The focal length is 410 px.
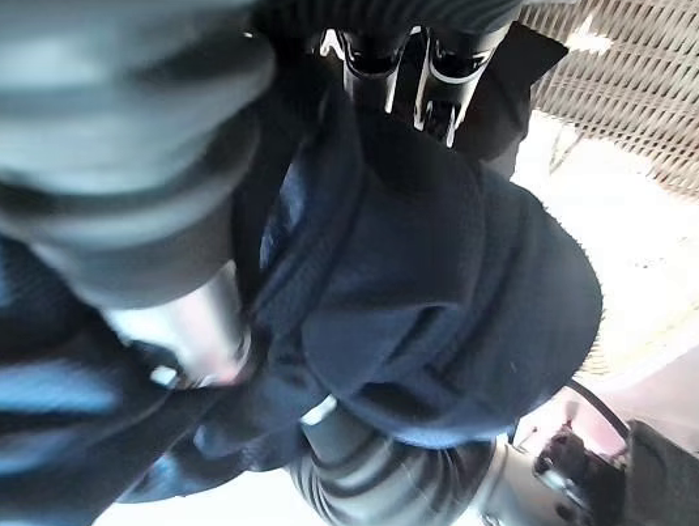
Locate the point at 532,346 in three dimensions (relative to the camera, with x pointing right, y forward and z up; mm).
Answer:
(48, 115, -22)

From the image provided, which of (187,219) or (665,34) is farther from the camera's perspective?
(665,34)

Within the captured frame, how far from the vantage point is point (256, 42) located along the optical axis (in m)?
0.053

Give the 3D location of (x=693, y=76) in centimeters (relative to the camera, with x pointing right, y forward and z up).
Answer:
(27.2, 35.4, 14.8)

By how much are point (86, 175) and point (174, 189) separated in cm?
1.0

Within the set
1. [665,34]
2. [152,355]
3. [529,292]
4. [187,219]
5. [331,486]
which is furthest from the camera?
[665,34]

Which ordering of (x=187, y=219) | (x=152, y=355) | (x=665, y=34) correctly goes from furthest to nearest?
(x=665, y=34), (x=152, y=355), (x=187, y=219)

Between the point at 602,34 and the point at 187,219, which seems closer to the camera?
the point at 187,219

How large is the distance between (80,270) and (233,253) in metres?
0.026

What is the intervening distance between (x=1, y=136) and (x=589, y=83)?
454 millimetres

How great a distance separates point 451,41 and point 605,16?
33.3cm

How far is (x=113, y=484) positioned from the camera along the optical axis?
0.082 m

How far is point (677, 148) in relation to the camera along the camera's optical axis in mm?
404

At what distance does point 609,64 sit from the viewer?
0.373m

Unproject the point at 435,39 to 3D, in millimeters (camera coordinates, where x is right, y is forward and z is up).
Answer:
(20, 102, 53)

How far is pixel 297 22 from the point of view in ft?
0.237

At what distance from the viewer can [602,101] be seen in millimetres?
399

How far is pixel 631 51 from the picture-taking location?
0.358 metres

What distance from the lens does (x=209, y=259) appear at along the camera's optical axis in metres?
0.065

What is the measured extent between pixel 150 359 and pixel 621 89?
44.5cm

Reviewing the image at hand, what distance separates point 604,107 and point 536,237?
1.212 feet

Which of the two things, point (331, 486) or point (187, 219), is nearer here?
point (187, 219)

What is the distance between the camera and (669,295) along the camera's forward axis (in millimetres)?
498
